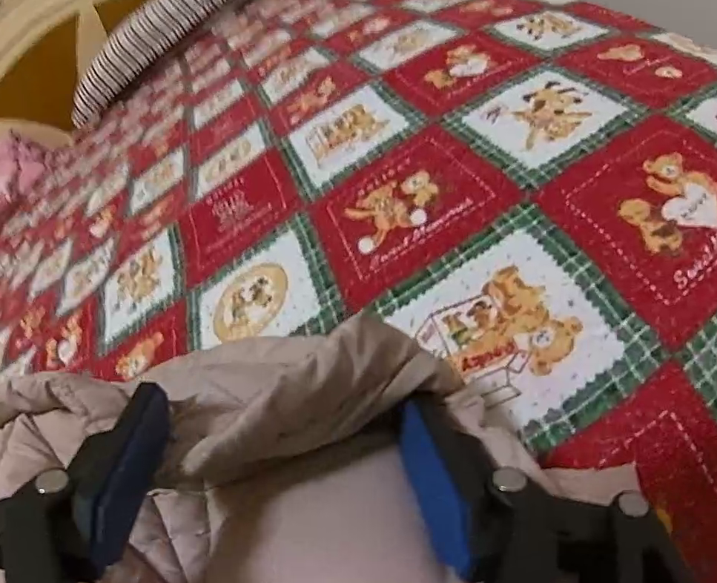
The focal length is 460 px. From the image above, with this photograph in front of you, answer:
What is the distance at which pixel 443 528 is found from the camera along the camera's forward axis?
79mm

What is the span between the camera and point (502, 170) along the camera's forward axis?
0.714 feet

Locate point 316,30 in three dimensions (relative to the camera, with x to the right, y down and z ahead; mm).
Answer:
(-43, -337, 520)

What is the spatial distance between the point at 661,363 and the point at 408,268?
120mm

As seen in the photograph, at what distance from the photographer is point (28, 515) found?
2.16 inches

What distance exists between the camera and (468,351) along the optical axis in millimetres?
170

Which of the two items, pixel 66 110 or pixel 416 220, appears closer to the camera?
pixel 416 220

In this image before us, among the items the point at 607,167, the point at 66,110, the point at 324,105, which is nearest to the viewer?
the point at 607,167

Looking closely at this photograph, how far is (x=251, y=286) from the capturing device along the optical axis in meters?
0.260

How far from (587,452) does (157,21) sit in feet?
3.980

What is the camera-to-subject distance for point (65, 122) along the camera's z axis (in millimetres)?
1247

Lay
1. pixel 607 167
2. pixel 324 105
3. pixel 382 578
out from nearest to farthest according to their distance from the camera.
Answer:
pixel 382 578 < pixel 607 167 < pixel 324 105

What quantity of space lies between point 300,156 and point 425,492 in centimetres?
27.7

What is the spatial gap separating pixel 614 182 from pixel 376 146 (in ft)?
0.509

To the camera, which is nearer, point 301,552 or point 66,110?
point 301,552

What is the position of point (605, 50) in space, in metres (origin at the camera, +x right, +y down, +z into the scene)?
(0.176, -0.158, 0.245)

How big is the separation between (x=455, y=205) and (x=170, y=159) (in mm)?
388

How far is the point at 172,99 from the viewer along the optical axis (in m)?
0.688

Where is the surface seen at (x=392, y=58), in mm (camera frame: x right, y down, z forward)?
(36, -199, 357)

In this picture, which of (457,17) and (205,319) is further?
(457,17)

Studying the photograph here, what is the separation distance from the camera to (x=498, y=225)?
199 millimetres

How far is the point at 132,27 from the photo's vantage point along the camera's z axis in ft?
3.050

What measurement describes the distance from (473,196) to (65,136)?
1563mm
